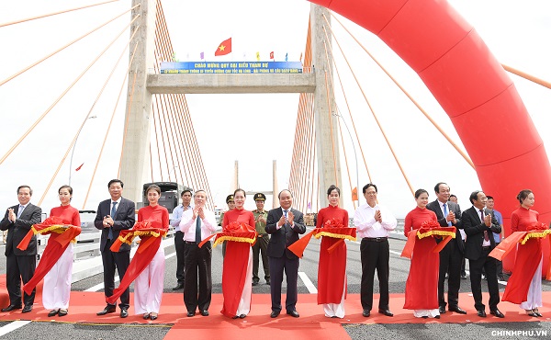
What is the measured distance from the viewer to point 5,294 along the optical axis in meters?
5.32

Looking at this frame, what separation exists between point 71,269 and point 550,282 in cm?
804

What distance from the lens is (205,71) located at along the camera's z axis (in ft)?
63.0

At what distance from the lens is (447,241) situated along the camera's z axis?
16.6ft

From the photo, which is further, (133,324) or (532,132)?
(532,132)

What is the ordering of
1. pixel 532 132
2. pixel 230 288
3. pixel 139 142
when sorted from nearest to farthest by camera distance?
pixel 230 288 < pixel 532 132 < pixel 139 142

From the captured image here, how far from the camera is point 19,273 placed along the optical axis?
209 inches

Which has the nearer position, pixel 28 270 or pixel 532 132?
pixel 28 270

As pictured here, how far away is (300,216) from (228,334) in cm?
176

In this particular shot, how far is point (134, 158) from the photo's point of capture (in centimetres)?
1825

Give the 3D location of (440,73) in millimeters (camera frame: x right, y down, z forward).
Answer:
(2781, -1634, 6977)

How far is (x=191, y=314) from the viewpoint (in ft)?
16.5

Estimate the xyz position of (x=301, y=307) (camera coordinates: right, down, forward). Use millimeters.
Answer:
(353, 1850, 5574)

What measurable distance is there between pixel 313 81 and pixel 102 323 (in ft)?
53.1

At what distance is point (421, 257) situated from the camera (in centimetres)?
517

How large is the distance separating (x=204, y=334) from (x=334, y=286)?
1.69 metres

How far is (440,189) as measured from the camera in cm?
557

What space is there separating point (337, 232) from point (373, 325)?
44.3 inches

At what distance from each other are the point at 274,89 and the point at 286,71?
1.09 m

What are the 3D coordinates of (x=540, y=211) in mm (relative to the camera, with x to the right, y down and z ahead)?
(4497, 709, 7020)

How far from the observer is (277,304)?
5.05m

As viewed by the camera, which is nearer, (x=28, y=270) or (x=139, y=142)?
(x=28, y=270)

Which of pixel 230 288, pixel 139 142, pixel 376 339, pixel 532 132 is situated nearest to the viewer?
pixel 376 339
